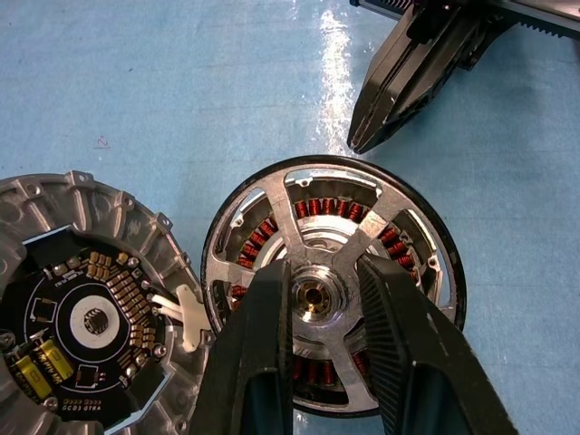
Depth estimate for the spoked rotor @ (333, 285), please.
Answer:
10 cm
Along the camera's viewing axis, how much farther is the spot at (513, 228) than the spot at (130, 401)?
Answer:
6 cm
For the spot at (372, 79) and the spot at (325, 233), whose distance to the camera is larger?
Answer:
The spot at (372, 79)
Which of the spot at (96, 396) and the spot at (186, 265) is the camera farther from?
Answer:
The spot at (186, 265)
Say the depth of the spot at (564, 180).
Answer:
17 cm
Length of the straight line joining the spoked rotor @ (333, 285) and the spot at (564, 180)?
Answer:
15 cm
